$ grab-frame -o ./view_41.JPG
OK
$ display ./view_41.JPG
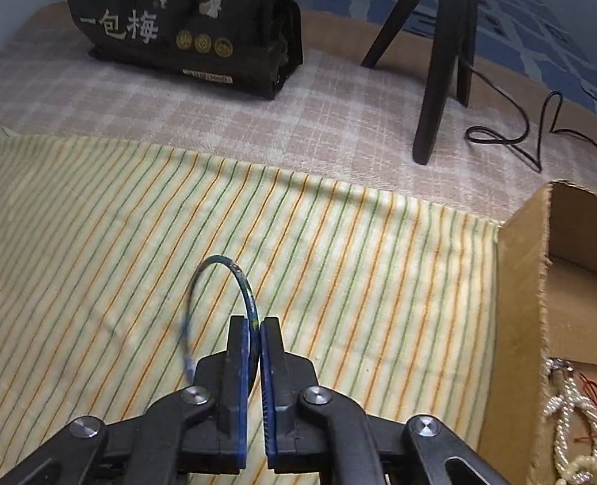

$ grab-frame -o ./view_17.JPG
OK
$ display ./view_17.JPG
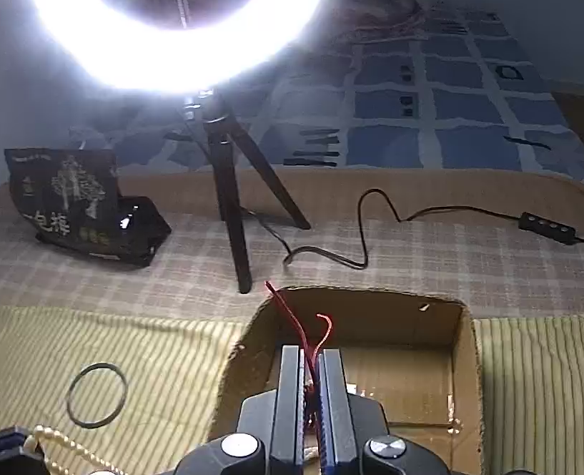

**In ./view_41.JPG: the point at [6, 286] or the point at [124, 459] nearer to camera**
The point at [124, 459]

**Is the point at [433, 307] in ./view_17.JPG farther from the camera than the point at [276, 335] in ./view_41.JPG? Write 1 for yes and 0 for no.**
1

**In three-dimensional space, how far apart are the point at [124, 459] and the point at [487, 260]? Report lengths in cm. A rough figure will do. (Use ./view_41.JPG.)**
Approximately 23 centimeters

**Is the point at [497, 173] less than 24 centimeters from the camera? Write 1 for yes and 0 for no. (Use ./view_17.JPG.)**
0

